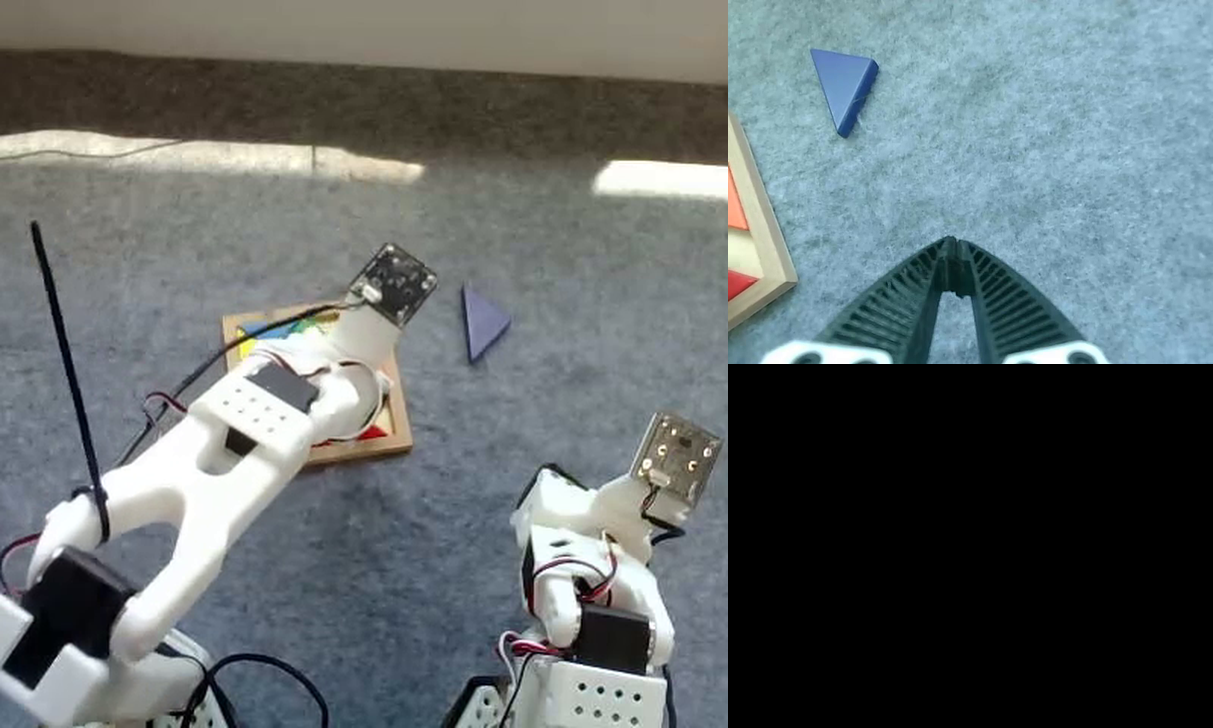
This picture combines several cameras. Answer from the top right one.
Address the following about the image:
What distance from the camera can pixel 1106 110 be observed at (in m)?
0.16

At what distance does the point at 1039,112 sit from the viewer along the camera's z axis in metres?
0.17

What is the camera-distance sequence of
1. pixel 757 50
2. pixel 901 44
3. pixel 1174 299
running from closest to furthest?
1. pixel 1174 299
2. pixel 901 44
3. pixel 757 50

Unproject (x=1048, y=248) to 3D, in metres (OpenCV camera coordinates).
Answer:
(0.030, 0.029, 0.148)

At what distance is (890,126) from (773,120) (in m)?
0.08

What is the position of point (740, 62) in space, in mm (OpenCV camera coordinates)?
(-164, -83, 234)

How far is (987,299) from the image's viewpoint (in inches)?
3.72

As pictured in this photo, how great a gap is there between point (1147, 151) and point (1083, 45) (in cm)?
6.4

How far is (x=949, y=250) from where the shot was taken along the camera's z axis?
0.376ft

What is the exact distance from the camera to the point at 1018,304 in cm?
9.2

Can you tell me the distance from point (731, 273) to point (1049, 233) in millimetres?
156

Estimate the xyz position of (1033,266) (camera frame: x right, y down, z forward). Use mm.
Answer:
(23, 36, 147)

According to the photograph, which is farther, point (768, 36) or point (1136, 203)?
point (768, 36)

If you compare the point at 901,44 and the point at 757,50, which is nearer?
the point at 901,44

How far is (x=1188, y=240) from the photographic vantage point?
136 mm

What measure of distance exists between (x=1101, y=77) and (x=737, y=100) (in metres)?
0.22

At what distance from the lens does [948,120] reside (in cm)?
17.9

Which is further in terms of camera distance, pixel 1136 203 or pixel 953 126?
pixel 953 126

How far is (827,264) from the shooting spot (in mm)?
169

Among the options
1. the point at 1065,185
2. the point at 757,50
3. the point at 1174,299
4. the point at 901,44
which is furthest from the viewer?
the point at 757,50

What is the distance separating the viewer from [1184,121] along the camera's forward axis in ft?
0.49

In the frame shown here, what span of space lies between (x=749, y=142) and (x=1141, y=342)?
0.760 feet

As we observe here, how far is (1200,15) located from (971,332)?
0.18 meters
